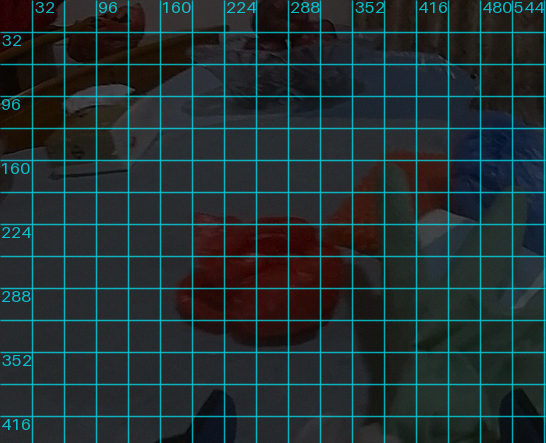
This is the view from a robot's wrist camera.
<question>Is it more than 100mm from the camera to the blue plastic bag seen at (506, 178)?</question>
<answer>yes</answer>
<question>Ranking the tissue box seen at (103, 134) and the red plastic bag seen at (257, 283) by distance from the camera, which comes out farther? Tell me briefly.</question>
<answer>It would be the tissue box.</answer>
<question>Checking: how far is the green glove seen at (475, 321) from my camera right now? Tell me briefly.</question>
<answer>The camera is 131mm from the green glove seen at (475, 321).</answer>
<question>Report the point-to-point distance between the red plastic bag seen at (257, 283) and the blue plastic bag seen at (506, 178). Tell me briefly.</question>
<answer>The distance is about 135mm.</answer>
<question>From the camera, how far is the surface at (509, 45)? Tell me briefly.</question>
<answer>Somewhere near 1745mm.</answer>
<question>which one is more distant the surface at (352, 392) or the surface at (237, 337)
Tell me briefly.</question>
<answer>The surface at (237, 337) is the farther one.</answer>
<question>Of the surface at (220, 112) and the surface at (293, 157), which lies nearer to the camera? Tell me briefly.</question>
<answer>Going with the surface at (293, 157).</answer>
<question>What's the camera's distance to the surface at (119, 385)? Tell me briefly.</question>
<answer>The surface at (119, 385) sits about 186mm away.</answer>
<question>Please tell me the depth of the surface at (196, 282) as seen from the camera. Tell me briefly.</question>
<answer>Estimated at 213mm.</answer>
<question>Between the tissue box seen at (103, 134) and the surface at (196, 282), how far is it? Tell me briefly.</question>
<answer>About 271mm apart.</answer>
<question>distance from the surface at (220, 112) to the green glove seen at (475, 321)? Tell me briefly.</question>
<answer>Around 494mm.</answer>
